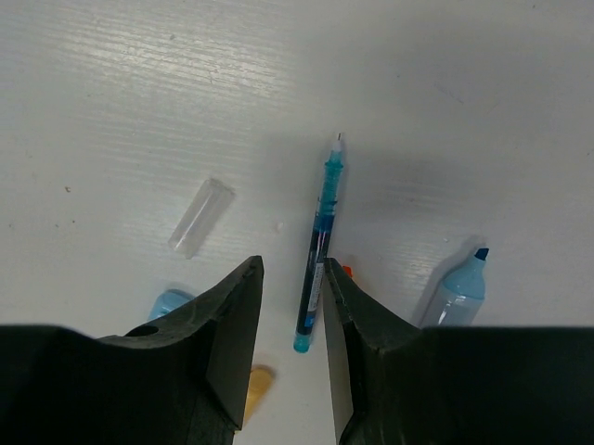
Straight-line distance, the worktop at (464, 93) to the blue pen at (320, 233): 92 mm.
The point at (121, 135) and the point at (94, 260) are 72 mm apart.
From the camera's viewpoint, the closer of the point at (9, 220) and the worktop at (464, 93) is the worktop at (464, 93).
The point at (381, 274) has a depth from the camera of 196 mm.
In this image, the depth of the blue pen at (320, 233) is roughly 181 mm.
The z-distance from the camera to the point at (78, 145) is 174 mm.
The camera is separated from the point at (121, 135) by 172 mm.
